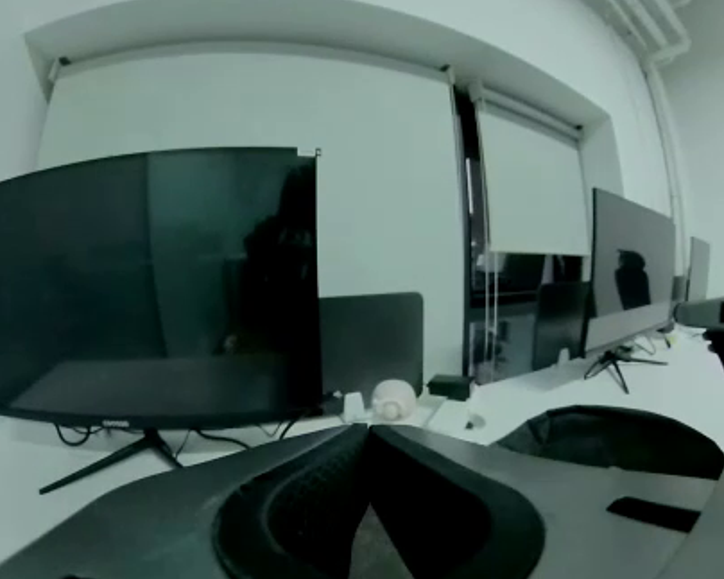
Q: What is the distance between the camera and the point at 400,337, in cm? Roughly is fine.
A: That's 53 centimetres.
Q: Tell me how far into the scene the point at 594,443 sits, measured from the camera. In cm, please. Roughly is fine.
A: Its depth is about 27 centimetres.
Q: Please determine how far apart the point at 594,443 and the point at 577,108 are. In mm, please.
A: My estimate is 1328 millimetres.
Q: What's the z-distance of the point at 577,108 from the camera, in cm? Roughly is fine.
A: Depth: 87 centimetres.
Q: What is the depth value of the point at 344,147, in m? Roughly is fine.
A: 0.67 metres from the camera.
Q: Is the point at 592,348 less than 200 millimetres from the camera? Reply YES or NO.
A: NO
